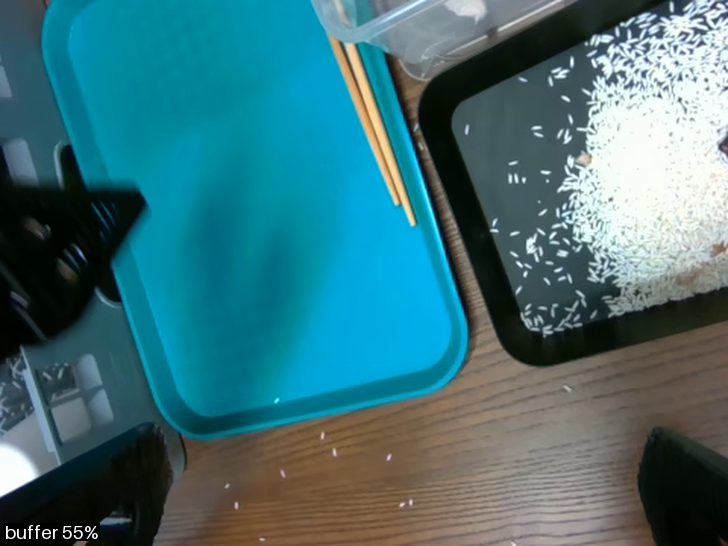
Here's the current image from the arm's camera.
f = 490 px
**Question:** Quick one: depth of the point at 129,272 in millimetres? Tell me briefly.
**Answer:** That's 463 millimetres.

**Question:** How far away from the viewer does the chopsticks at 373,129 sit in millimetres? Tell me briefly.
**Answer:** 342 millimetres from the camera.

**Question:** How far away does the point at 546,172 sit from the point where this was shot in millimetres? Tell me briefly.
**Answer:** Somewhere near 304 millimetres.

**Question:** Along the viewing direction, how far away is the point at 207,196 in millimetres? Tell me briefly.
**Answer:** It's about 423 millimetres away.

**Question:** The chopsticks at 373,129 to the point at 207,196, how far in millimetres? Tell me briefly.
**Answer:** About 164 millimetres apart.

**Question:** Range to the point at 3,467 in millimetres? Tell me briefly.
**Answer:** About 404 millimetres.

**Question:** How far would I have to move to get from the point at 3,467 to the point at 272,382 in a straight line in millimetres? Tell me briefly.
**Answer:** Approximately 213 millimetres.

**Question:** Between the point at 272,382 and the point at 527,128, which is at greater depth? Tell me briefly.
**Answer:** The point at 272,382 is further away.

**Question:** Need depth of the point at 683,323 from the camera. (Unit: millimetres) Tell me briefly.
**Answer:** Estimated at 270 millimetres.

